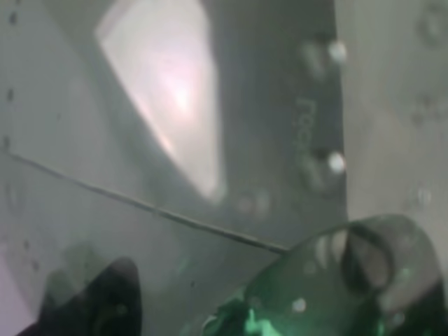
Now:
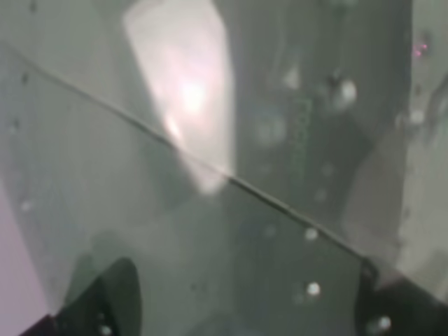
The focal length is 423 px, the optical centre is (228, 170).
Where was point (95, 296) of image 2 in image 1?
on the gripper
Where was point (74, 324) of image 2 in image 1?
on the gripper
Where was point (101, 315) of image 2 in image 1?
on the gripper
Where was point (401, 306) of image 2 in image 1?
on the gripper
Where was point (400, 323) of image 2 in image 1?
on the gripper
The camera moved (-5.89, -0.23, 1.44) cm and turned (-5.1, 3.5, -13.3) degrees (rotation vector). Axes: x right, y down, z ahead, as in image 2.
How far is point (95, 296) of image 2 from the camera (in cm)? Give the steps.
Same point in image 1: it moves with the camera, so can't triangulate
Depth ≈ 9.8 cm
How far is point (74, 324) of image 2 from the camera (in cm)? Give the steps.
Same point in image 1: it moves with the camera, so can't triangulate
Depth ≈ 8.7 cm
